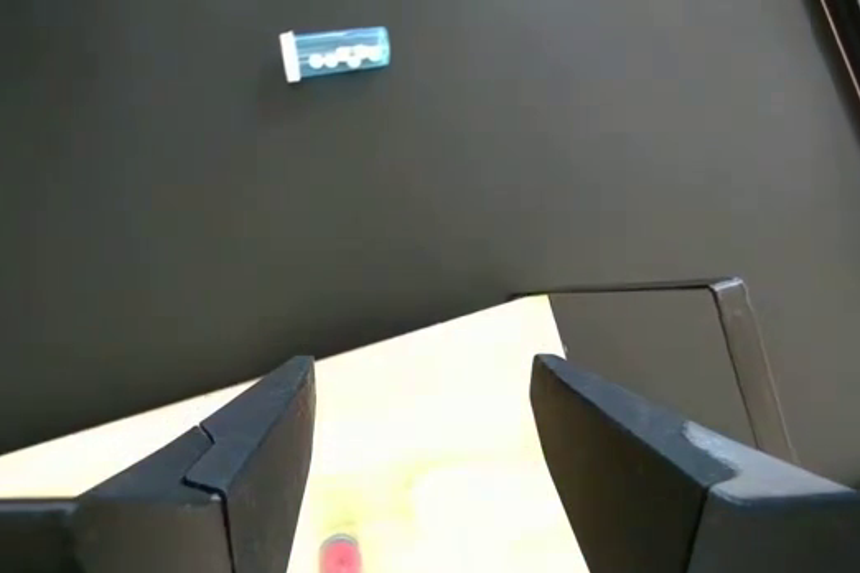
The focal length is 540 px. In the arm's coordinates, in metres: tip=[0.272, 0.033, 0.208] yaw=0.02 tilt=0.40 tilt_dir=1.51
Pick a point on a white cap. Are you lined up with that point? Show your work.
White cap: at (292, 63)
Spot straight below the gripper: (396, 344)
Error right in the image ≈ -0.059 m
Error up in the image ≈ 0.159 m
Image right, in the arm's axes = (cos(yaw), sin(yaw)) = (cos(0.02), sin(0.02)) = (1.000, 0.020)
Image up, in the arm's axes = (-sin(yaw), cos(yaw)) = (-0.020, 1.000)
Move = error right × image right + error up × image up = -0.059 × (1.000, 0.020) + 0.159 × (-0.020, 1.000) = (-0.062, 0.158) m
Goal = tip + move = (0.272, 0.033) + (-0.062, 0.158) = (0.210, 0.191) m
Distance to move = √((-0.062)² + 0.158²) = 0.170 m
Lined up (within 0.02 m)? 0.170 ≥ 0.02, so no
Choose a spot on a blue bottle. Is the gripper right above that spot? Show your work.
Blue bottle: at (331, 51)
Spot straight below the gripper: (396, 344)
Error right in the image ≈ -0.037 m
Error up in the image ≈ 0.168 m
Image right, in the arm's axes = (cos(yaw), sin(yaw)) = (cos(0.02), sin(0.02)) = (1.000, 0.020)
Image up, in the arm's axes = (-sin(yaw), cos(yaw)) = (-0.020, 1.000)
Move = error right × image right + error up × image up = -0.037 × (1.000, 0.020) + 0.168 × (-0.020, 1.000) = (-0.040, 0.167) m
Goal = tip + move = (0.272, 0.033) + (-0.040, 0.167) = (0.232, 0.200) m
Distance to move = √((-0.040)² + 0.167²) = 0.172 m
Lined up (within 0.02 m)? 0.172 ≥ 0.02, so no
